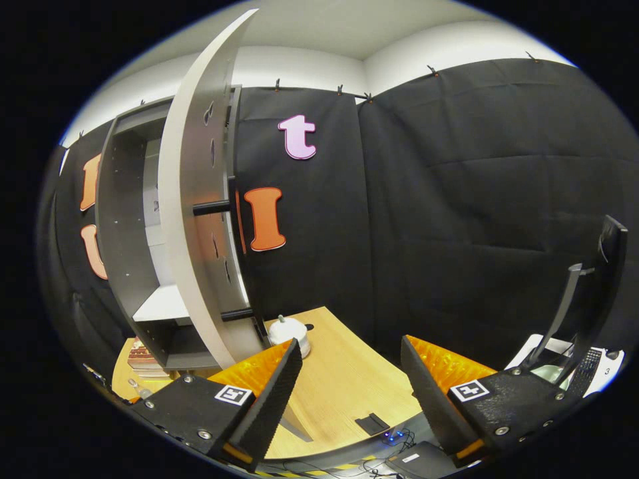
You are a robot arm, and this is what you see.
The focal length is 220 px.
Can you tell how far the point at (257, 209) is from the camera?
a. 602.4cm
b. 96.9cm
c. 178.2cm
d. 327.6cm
b
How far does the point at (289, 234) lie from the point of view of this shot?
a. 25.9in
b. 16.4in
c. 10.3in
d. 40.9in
d
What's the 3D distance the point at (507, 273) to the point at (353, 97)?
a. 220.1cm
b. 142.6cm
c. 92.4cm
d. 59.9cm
b
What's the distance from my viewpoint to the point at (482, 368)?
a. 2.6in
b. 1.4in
a
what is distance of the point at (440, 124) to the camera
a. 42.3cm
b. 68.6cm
b
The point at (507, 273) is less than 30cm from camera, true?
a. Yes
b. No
b
